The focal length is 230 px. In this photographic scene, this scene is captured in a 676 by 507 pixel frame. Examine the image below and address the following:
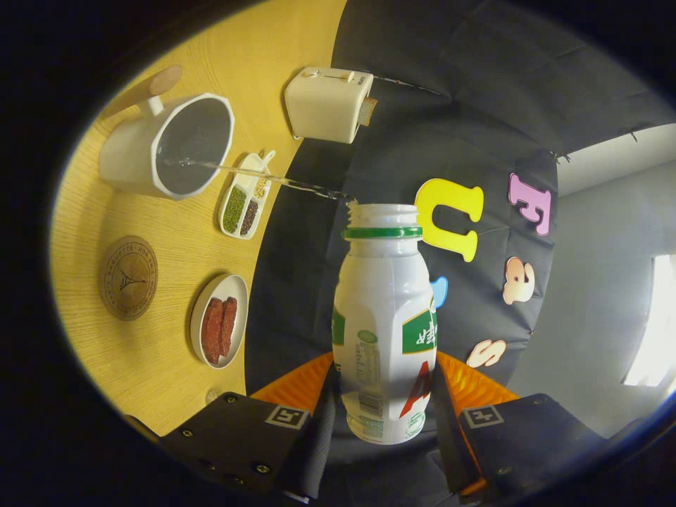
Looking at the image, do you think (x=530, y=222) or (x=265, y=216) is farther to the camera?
(x=530, y=222)

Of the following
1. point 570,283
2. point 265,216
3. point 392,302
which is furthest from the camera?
point 570,283

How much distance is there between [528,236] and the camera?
81.8 cm

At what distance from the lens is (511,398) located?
2.32 inches

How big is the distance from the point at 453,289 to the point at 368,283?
0.811 metres

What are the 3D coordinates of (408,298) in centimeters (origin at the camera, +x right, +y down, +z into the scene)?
(2.9, 2.2, 9.1)

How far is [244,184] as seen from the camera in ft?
1.337

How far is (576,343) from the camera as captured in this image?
0.758 metres

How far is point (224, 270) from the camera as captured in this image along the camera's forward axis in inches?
17.44

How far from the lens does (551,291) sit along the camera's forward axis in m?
1.066

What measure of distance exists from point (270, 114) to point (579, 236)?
2023 mm

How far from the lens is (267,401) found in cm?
8.1

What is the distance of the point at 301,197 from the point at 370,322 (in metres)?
0.740

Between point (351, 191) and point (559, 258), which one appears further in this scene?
point (559, 258)

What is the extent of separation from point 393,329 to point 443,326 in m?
0.822

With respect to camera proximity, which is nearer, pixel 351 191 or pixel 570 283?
pixel 351 191

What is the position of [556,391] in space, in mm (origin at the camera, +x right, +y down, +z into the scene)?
(1367, 1082, 705)

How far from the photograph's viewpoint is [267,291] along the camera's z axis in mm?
748

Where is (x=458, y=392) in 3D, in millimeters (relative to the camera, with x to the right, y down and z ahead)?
(50, 73, 76)

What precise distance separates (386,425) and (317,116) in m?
0.606

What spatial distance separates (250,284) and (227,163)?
398 millimetres

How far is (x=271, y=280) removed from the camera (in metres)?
0.751

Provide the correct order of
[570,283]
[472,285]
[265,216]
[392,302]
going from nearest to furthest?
[392,302]
[265,216]
[472,285]
[570,283]
